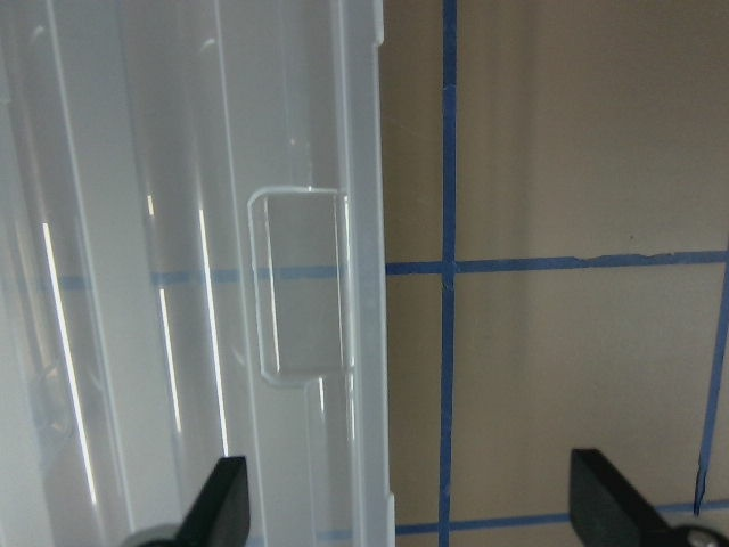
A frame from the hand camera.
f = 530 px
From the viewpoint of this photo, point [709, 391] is 47.3 cm away.
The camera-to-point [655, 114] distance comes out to 41.2 cm.
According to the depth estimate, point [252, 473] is 45.0 cm from the camera.
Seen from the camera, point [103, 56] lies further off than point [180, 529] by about 26.1 cm.
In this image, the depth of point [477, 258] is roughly 42.9 cm.
